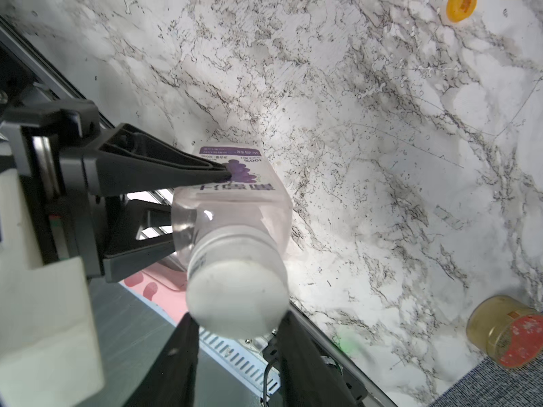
How far does point (19, 97) lie from the point of view of this shot? Answer in a sentence. That's 7.6 inches.
Please report the distance between the lens and point (352, 200). Answer in a sentence. That's 12.7 inches.
distance from point (19, 97) to point (164, 15)? Answer in a sentence. I get 6.5 inches.
what is distance of point (164, 15) to the camera
Tell me briefly. 8.4 inches from the camera.
